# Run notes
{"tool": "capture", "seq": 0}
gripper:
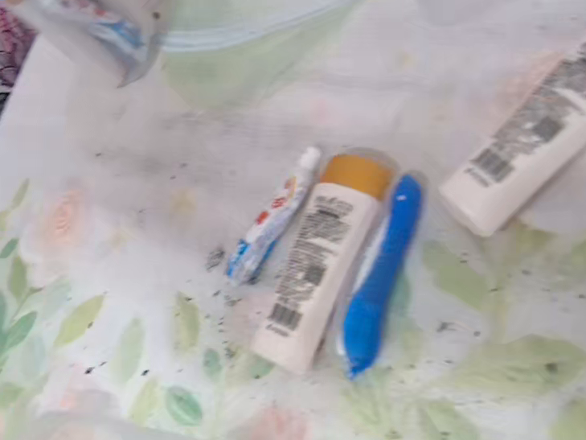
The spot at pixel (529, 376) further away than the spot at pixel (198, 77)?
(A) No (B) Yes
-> A
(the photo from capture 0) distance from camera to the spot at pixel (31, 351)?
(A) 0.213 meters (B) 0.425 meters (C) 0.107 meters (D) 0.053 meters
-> B
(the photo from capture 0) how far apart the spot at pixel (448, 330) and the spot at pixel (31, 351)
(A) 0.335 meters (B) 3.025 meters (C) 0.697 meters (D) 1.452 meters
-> A
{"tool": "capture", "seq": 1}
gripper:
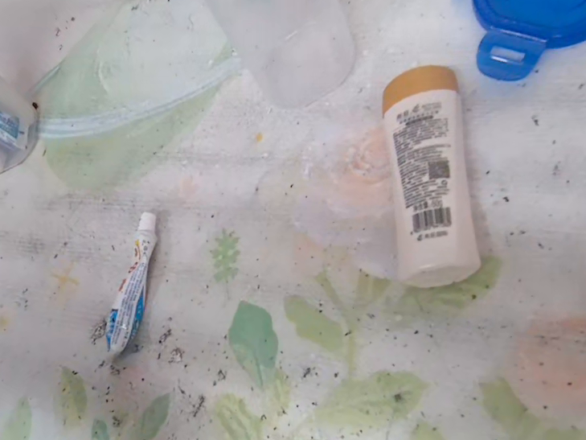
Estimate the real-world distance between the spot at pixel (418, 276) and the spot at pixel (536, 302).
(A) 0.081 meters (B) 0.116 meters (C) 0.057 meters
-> C
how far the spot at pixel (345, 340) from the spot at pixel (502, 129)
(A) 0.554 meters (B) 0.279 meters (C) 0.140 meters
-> C
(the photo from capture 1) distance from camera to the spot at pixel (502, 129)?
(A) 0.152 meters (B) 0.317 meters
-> B
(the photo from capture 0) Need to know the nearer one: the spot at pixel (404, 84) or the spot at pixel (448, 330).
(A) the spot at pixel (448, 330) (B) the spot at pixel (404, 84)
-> A
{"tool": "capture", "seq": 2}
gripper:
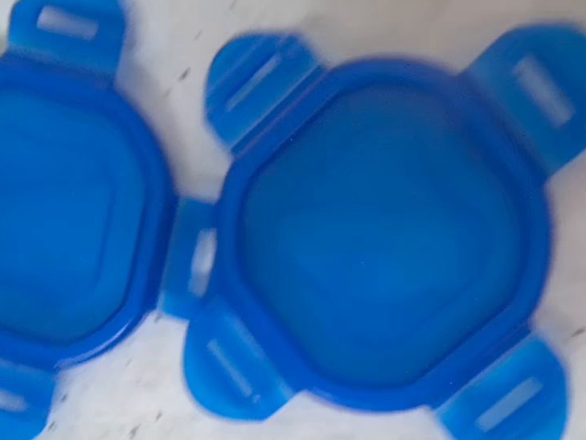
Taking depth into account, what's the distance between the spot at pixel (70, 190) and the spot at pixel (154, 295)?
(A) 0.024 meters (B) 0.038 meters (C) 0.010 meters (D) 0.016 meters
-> B
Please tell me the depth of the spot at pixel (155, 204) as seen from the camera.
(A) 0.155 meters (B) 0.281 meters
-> A
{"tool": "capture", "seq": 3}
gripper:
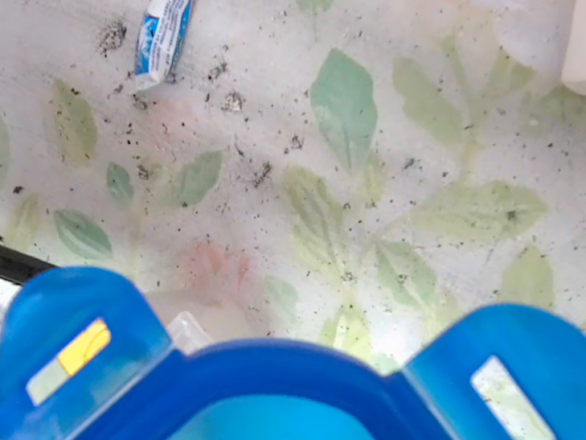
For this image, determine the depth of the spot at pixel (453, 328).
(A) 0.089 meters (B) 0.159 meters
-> A
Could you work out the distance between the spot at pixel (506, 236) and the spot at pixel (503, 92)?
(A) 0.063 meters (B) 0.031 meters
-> A
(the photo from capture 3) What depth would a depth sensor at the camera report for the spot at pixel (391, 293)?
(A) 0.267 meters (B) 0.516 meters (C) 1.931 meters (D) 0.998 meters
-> A
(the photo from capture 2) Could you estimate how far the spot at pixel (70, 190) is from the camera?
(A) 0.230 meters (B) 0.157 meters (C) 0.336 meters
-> B
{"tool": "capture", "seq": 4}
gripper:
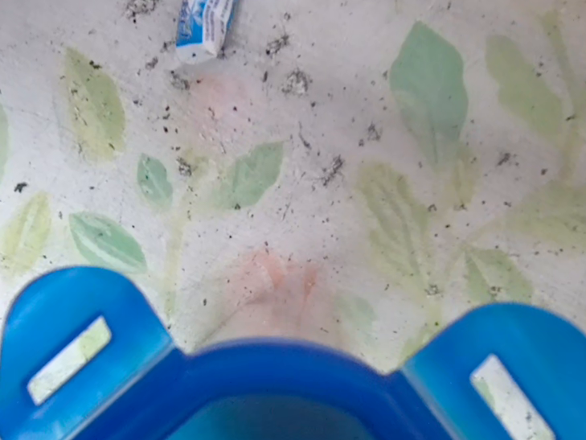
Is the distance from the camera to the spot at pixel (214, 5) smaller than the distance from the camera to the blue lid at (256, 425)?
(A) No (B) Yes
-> A
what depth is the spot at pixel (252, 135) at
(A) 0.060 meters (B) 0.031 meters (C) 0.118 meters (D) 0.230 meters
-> D
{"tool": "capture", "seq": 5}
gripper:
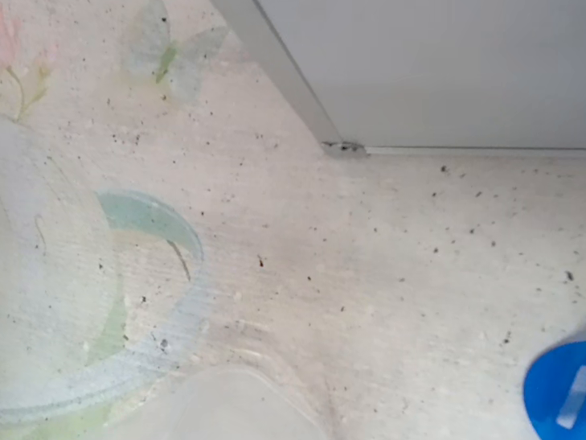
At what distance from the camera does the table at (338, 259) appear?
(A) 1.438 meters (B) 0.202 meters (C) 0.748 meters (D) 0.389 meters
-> B
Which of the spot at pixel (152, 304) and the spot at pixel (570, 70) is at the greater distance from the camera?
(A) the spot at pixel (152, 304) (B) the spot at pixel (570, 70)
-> A
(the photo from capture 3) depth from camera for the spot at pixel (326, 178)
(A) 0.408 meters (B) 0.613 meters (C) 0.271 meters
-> C
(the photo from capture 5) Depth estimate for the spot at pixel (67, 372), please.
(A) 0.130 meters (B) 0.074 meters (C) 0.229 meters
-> C
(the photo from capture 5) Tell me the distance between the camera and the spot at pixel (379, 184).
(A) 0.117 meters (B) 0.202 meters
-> B
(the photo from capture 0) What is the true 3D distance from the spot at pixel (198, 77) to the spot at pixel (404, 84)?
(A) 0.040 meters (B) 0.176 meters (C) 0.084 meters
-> B
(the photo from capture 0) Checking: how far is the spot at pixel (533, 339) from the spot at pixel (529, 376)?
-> 0.016 meters
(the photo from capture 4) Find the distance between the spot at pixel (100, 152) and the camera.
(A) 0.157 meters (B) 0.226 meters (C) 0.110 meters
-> B
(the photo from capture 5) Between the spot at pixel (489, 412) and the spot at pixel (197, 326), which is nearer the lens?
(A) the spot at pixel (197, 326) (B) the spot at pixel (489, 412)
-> B
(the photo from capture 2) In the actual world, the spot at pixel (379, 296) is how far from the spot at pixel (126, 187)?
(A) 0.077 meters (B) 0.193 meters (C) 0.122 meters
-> A
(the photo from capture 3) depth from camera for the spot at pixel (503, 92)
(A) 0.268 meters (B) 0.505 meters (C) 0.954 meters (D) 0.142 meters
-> A
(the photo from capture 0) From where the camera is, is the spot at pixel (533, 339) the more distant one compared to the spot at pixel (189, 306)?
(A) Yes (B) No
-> B
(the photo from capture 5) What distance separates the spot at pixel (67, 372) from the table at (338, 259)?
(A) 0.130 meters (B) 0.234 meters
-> A
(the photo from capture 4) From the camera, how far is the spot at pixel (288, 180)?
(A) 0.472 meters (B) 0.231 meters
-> B
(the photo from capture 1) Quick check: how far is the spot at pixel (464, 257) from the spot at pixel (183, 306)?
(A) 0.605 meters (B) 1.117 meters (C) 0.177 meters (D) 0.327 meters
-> C
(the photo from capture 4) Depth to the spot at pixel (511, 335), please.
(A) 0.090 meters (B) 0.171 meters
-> A
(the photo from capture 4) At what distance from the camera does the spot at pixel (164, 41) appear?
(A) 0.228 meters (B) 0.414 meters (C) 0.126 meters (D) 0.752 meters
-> A
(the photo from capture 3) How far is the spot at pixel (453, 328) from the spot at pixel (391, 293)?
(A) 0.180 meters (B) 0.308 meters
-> A
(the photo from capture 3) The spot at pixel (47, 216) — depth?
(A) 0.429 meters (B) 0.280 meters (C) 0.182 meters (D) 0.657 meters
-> B
